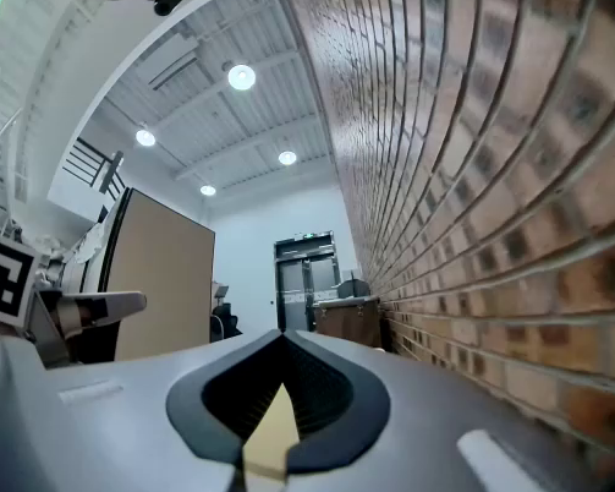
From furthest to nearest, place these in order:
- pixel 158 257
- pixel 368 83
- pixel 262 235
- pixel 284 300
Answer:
1. pixel 262 235
2. pixel 284 300
3. pixel 158 257
4. pixel 368 83

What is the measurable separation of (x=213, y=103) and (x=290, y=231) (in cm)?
403.8

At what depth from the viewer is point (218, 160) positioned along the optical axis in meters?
4.95

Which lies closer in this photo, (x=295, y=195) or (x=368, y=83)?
(x=368, y=83)

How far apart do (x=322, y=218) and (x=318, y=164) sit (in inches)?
79.12

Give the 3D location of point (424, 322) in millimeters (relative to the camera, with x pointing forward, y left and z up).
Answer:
(539, -389, -251)

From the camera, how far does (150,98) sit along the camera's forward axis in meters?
2.82

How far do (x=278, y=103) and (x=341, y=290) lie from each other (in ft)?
15.03

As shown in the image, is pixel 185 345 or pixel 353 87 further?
pixel 185 345

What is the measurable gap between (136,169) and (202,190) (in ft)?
6.94

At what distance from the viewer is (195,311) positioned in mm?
1293

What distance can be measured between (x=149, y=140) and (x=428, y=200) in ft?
18.19

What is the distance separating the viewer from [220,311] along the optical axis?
2.25 metres

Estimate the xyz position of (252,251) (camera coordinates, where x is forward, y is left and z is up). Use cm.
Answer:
(542.1, 166.7, -17.3)

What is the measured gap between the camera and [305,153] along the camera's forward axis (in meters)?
5.50

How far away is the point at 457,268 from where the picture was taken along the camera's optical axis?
1.053 feet

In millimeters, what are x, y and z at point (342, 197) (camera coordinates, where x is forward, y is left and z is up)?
(5245, -1044, 1399)

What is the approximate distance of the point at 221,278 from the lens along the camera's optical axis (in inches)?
210.99

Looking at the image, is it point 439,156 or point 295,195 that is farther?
point 295,195

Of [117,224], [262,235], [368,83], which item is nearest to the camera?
[368,83]

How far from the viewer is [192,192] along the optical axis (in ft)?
18.76

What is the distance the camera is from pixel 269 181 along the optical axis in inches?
240.39

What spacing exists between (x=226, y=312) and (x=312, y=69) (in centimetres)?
459.4
